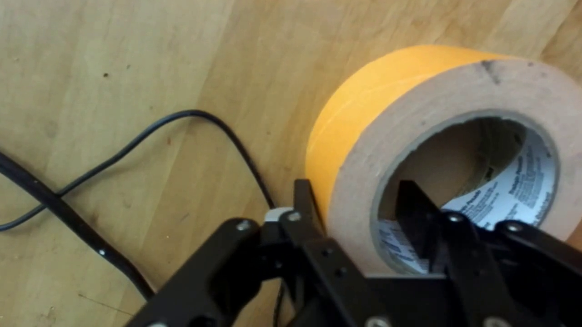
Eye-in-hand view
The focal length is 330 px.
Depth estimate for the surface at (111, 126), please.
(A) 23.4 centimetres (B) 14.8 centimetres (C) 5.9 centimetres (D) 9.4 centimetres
(B) 14.8 centimetres
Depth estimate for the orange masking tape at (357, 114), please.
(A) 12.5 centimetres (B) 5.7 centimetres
(A) 12.5 centimetres
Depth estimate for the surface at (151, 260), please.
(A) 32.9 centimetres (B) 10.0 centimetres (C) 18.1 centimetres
(C) 18.1 centimetres
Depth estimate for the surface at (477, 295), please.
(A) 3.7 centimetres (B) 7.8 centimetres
(B) 7.8 centimetres
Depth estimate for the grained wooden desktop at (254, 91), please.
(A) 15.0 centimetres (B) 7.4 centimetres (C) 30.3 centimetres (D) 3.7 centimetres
(A) 15.0 centimetres
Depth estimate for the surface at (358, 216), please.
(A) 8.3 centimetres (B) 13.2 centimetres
(B) 13.2 centimetres
